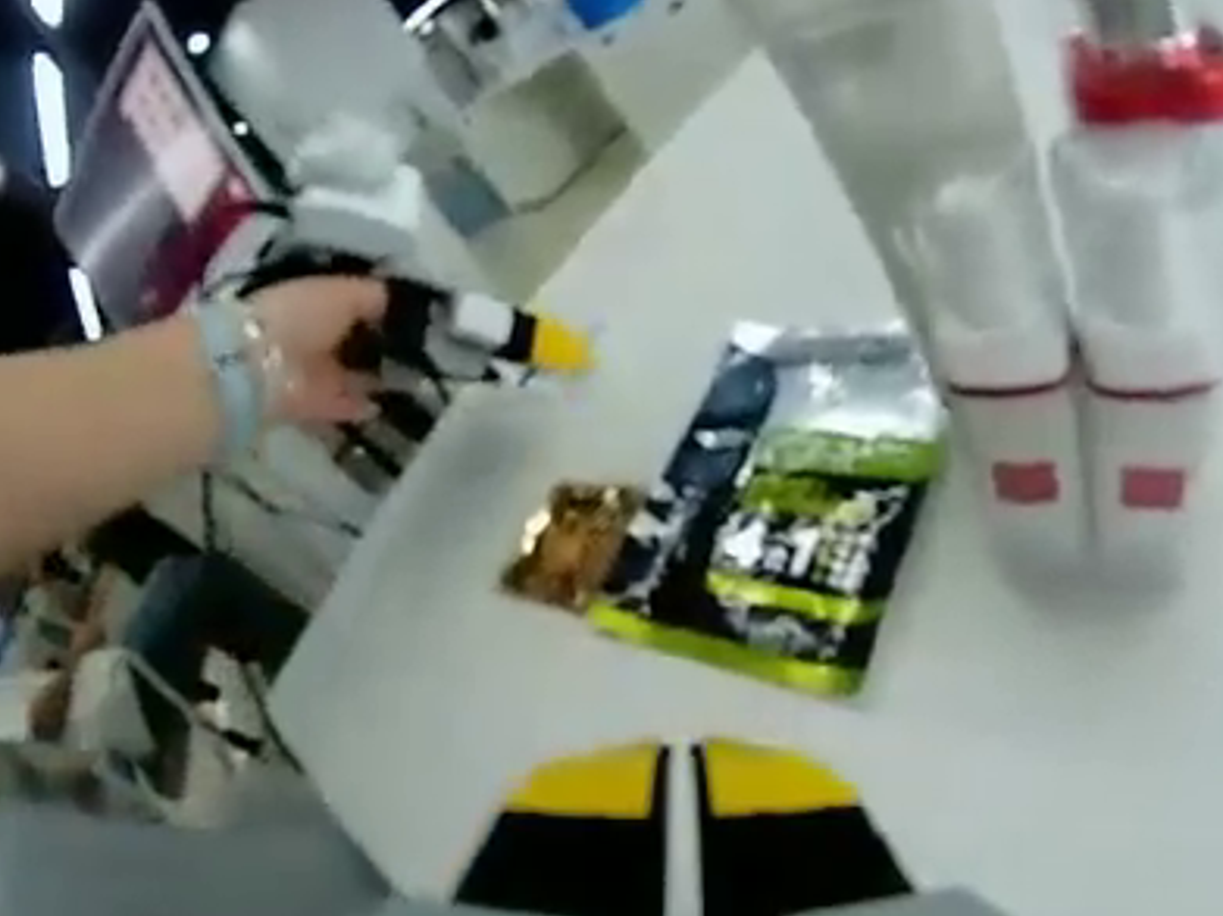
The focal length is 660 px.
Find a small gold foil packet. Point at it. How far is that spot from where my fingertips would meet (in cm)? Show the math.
Where the fingertips would meet: at (739, 719), depth ≈ 12.8 cm
Small gold foil packet: at (573, 536), depth ≈ 28.8 cm
Forward = object depth − fingertip depth = 28.8 − 12.8 = 16.0 cm
Right of the fingertips ≈ -6.1 cm
Down from the fingertips ≈ -1.8 cm
Total distance = √(forward² + right² + down²) = √(16.0² + (-6.1)² + (-1.8)²) = 17.2 cm
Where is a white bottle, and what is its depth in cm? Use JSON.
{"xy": [1143, 173], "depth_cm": 8.0}
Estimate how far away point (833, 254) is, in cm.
32.6
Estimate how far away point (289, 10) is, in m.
2.85
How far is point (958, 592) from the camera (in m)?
0.18
